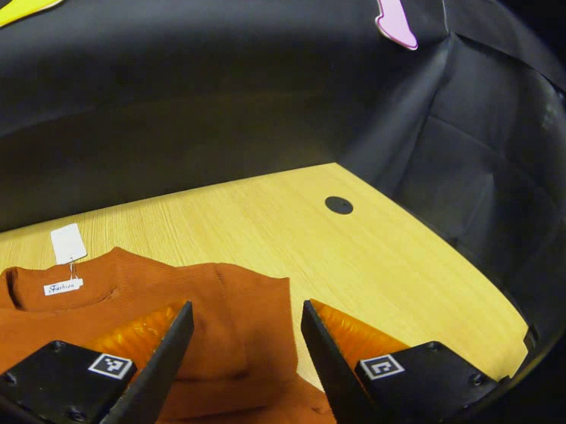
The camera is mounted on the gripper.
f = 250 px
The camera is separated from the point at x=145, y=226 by 29 cm.
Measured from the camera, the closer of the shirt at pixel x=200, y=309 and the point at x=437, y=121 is the shirt at pixel x=200, y=309.
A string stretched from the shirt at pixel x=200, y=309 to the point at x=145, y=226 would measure 16 cm.
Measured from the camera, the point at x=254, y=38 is 21 cm away.
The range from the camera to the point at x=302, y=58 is 27 cm.
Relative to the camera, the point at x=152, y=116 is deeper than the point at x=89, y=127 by 4 cm.
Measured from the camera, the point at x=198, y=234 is 31 cm away.
